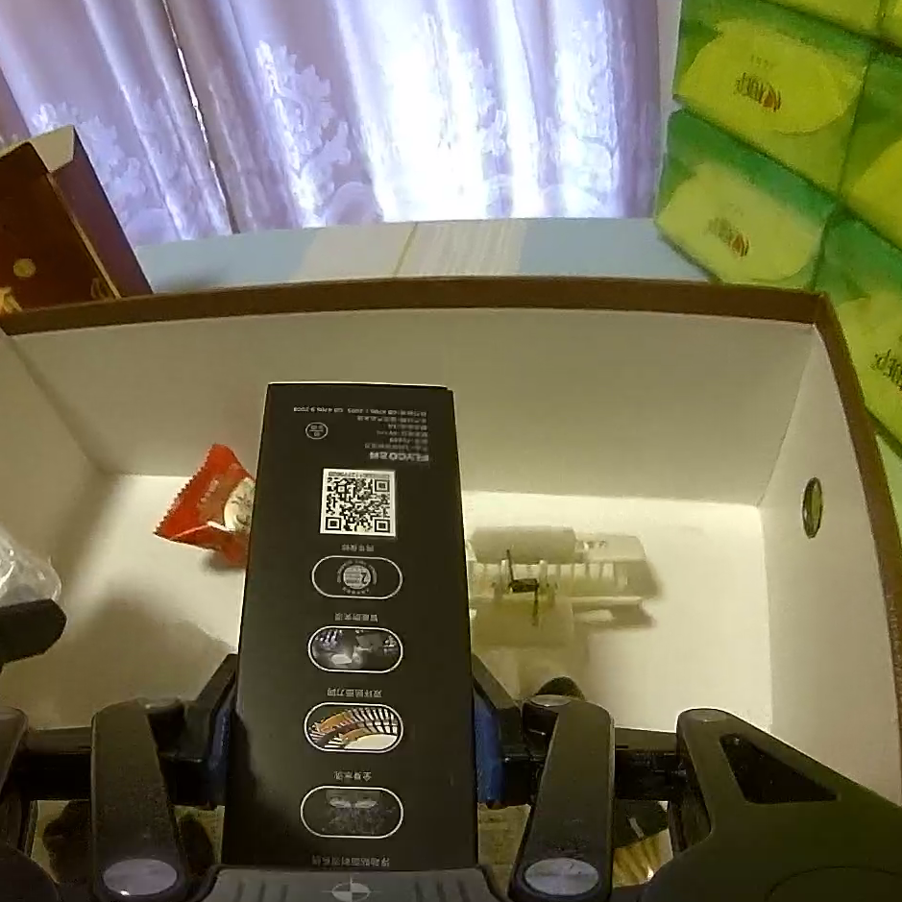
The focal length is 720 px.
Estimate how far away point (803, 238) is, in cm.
28.2
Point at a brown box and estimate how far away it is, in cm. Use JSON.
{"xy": [23, 233], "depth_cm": 32.5}
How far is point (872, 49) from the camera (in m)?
0.198
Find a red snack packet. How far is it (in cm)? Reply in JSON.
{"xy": [209, 515], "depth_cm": 30.0}
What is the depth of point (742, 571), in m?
0.263
